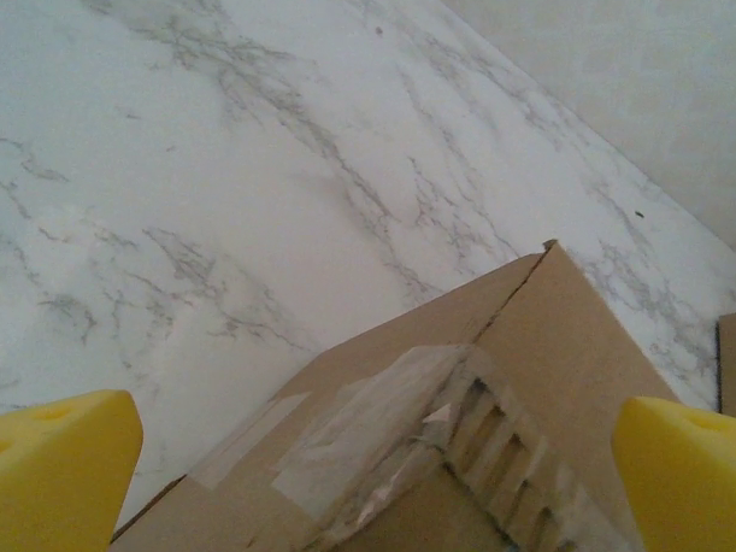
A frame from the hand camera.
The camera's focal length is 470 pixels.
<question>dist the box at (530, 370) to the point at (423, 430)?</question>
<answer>Measured point to point, the box at (530, 370) and the point at (423, 430) are 3.0 cm apart.</answer>
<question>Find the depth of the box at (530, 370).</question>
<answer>The camera is separated from the box at (530, 370) by 10.1 cm.</answer>
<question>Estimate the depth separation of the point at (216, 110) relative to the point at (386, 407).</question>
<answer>The distance from the camera to the point at (216, 110) exceeds that to the point at (386, 407) by 17.7 cm.</answer>
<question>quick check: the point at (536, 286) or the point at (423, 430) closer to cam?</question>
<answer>Of the two, the point at (536, 286) and the point at (423, 430), the one nearest the camera is the point at (423, 430).</answer>
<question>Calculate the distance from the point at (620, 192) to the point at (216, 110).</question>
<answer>The point at (216, 110) lies at a distance from the point at (620, 192) of about 38.6 cm.</answer>
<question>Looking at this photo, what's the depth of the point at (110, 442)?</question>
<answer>The point at (110, 442) lies at roughly 8.7 cm from the camera.</answer>
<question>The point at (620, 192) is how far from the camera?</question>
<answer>The z-distance from the camera to the point at (620, 192) is 46.0 cm.</answer>
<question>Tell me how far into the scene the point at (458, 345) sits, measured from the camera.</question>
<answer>In camera coordinates, the point at (458, 345) has a depth of 10.2 cm.</answer>
